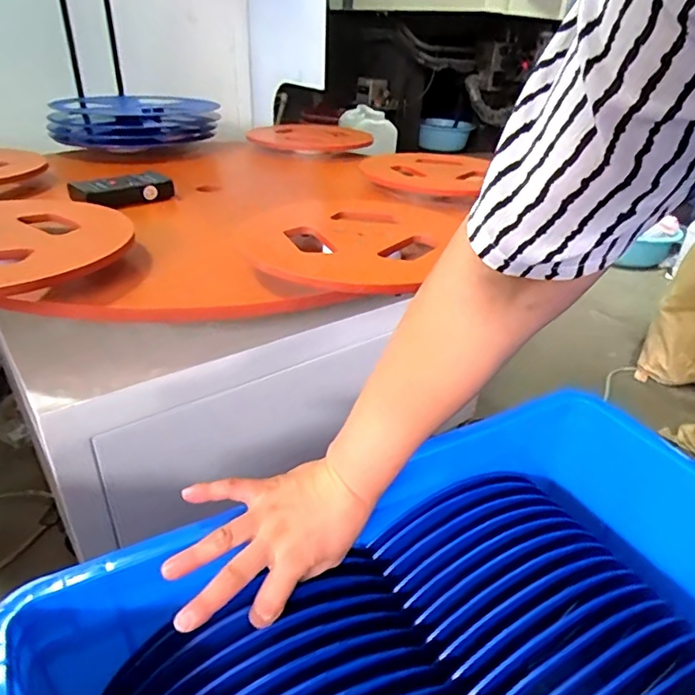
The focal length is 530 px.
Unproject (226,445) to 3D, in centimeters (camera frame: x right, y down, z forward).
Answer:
(-15.2, 12.2, 66.5)

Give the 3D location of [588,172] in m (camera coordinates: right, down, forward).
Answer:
(0.108, -0.079, 0.238)

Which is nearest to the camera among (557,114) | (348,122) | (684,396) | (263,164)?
(557,114)

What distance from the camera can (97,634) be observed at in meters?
0.406

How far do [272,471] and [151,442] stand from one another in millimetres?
186

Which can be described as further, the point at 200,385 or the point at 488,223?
the point at 200,385

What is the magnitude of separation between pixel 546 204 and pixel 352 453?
0.226 m

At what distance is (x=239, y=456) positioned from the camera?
68.4 cm

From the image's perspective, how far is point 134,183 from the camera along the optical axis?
0.780 meters

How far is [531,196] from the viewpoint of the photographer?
0.265 metres

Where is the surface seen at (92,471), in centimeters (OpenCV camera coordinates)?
(-27.2, 13.3, 56.7)

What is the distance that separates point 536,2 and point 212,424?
7.069 feet

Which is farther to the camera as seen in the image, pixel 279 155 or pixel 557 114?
pixel 279 155

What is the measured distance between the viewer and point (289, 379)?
0.688 meters

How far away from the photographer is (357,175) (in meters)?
0.904

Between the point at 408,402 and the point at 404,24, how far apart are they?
8.085 ft

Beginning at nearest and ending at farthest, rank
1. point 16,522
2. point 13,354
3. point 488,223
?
point 488,223
point 13,354
point 16,522

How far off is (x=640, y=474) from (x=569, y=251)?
405 millimetres

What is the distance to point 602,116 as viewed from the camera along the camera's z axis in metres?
0.220

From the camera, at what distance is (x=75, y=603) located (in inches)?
15.06

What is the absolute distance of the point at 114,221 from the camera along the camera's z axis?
0.703 m

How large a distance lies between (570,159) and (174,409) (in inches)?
19.23

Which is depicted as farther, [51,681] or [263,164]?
[263,164]
